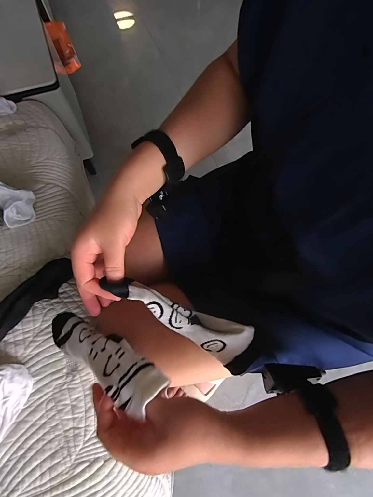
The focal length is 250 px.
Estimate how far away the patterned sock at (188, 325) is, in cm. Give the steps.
Endpoints: (99, 282), (252, 342)
Real size ≈ 20.7 cm
Size in pixels = √((252 − 99)² + (342 − 282)²) = 164 px
Distance = focal length × real size ÷ size in pixels = 250 × 20.7 ÷ 164 = 31.6 cm
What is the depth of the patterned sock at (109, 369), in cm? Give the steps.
Endpoints: (54, 317), (153, 400)
Real size ≈ 16.2 cm
Size in pixels = √((153 − 54)² + (400 − 317)²) = 129 px
Distance = focal length × real size ÷ size in pixels = 250 × 16.2 ÷ 129 = 31.4 cm
